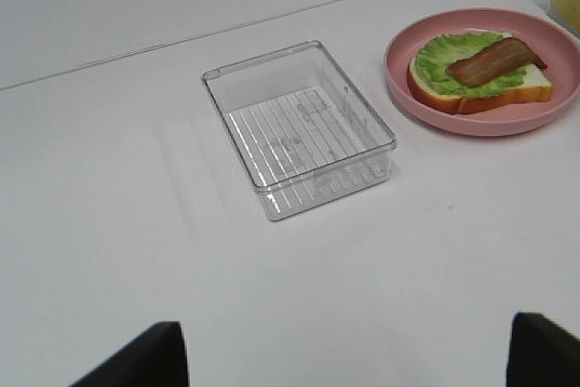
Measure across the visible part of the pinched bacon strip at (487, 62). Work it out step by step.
True size ≈ 9.1 cm
Opposite edges: (449, 73), (531, 51)
Apparent size = sqrt((531 - 449)^2 + (73 - 51)^2) = 85 px
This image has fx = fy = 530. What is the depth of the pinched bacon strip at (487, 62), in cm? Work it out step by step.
Depth = focal length * true size / apparent size = 530 * 9.1 / 85 = 56.7 cm
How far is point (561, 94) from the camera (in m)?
0.556
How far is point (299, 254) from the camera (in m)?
0.450
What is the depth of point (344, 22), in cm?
69.4
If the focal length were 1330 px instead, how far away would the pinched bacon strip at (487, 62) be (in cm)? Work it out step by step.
Depth = focal length * true size / apparent size = 1330 * 9.1 / 85 = 142.4 cm
